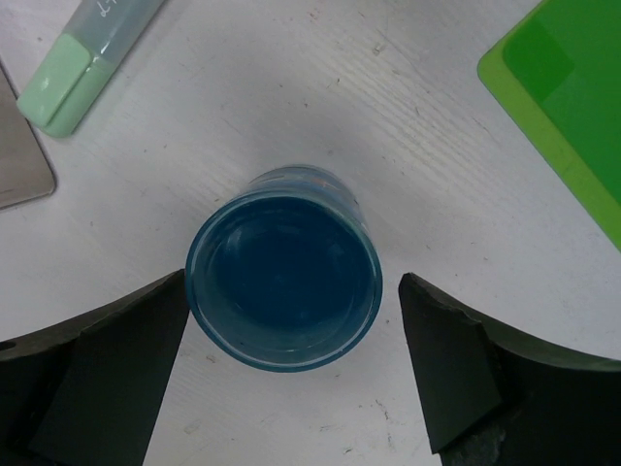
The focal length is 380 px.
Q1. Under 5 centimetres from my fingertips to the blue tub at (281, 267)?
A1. Yes.

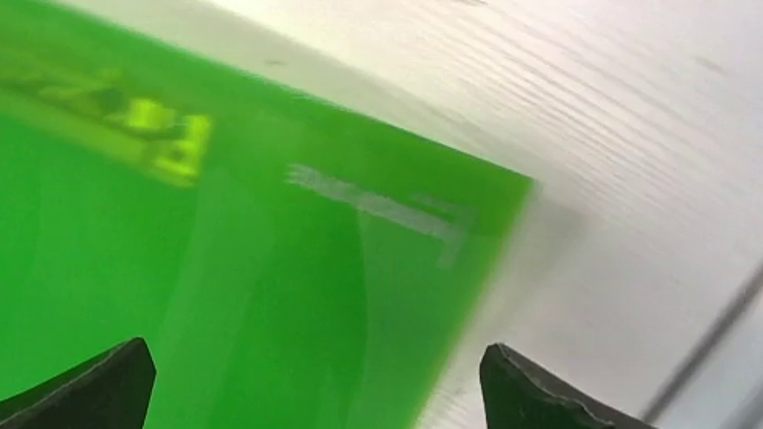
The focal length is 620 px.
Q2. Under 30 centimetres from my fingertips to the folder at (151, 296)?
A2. Yes.

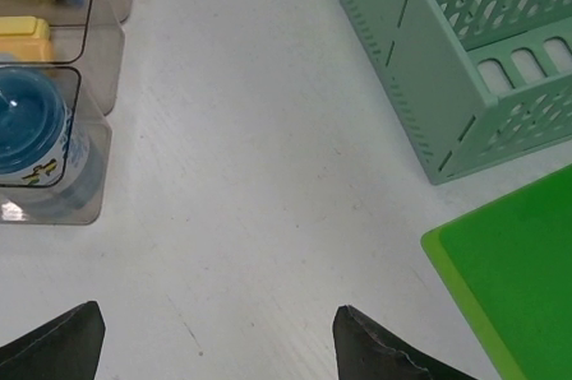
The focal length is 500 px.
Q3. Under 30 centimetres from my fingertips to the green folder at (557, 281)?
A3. Yes.

